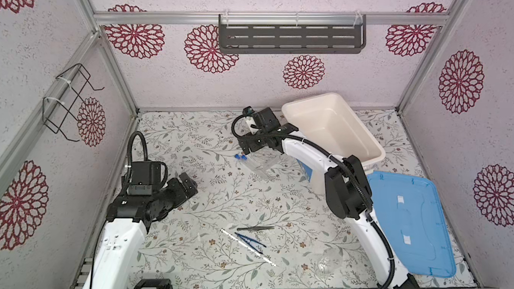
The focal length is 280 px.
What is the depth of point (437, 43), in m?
1.010
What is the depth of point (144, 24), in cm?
98.4
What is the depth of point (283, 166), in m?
1.052
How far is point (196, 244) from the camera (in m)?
0.872
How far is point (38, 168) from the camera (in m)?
0.732
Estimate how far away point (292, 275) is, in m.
0.814
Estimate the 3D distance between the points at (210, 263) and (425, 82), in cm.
104.5
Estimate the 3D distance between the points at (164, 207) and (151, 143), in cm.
52.2
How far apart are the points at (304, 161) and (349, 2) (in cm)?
57.0
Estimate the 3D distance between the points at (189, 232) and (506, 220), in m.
0.901
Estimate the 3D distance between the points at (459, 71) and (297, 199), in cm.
68.8
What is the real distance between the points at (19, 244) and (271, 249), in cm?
64.5
